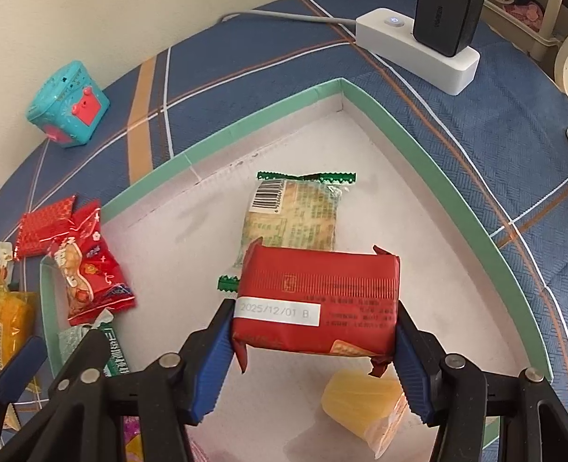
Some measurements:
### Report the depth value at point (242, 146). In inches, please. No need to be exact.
about 8 in

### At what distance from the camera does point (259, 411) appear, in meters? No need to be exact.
about 0.14 m

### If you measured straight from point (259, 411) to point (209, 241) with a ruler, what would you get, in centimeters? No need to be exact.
about 11 cm

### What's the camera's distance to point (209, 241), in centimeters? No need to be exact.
about 18 cm

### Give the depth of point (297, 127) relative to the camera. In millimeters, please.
about 199 mm

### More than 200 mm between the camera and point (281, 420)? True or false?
false

